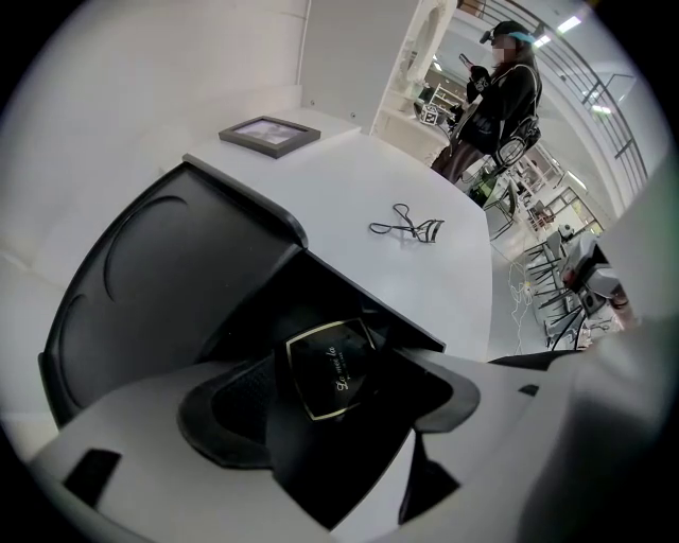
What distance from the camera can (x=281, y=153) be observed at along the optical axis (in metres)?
0.201

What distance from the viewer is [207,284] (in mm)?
67

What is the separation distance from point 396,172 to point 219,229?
31.3 centimetres

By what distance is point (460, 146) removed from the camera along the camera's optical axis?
1.990ft

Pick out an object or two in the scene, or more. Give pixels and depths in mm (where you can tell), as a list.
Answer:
- eyelash curler [407,226]: 209 mm
- black compact [330,365]: 100 mm
- open black box [319,293]
- white table [349,191]: 211 mm

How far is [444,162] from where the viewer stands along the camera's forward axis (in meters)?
0.727

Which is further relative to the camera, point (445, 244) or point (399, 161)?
point (399, 161)

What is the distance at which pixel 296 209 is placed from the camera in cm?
17.7

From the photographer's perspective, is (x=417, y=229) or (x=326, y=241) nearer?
(x=326, y=241)

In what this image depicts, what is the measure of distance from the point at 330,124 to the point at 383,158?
153mm

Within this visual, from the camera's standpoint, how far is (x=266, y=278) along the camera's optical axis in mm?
76

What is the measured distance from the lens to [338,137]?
0.275 metres

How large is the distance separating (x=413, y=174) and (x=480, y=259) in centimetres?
21.3

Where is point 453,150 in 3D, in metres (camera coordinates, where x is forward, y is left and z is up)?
(0.643, -0.647, 0.671)

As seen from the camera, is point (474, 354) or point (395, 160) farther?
point (395, 160)

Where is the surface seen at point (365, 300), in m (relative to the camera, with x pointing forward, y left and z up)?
(0.100, -0.018, -0.019)

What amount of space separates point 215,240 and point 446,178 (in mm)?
1165

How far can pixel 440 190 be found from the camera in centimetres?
29.0
